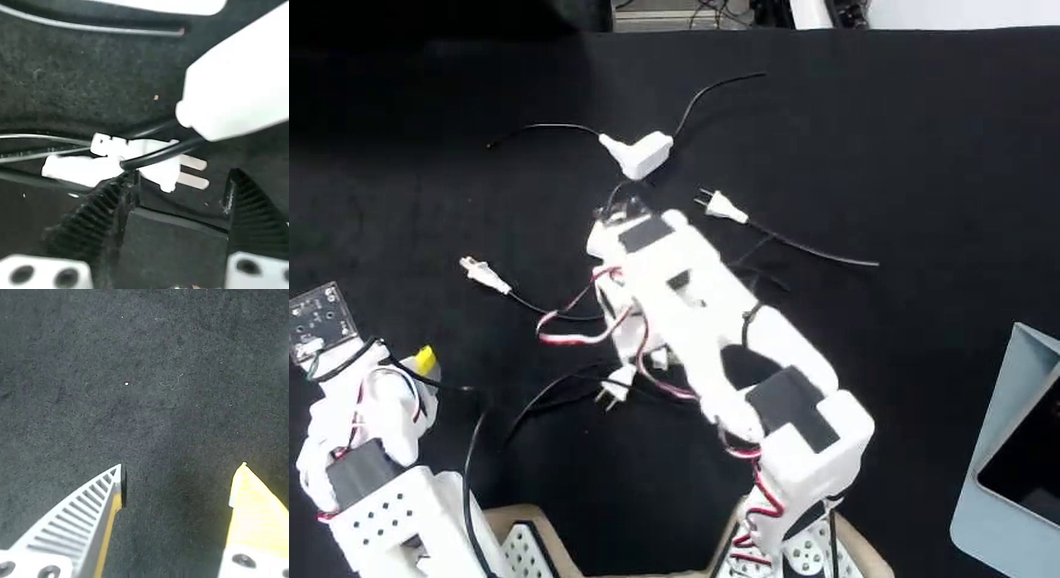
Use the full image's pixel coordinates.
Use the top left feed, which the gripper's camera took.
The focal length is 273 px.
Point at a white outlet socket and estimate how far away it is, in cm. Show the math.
Pixel: (272, 78)
Opposite edges: (244, 28), (276, 123)
Apparent span = √((276 − 244)² + (123 − 28)²) = 100 px
True span ≈ 3.0 cm
Depth = focal length × true span / apparent span = 273 × 3.0 / 100 = 8.2 cm
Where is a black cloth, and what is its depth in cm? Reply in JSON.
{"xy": [42, 78], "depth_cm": 11.0}
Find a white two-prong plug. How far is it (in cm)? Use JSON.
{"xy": [160, 174], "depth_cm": 12.7}
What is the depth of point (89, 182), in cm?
13.1
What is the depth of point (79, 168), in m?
0.130
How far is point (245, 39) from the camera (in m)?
0.082
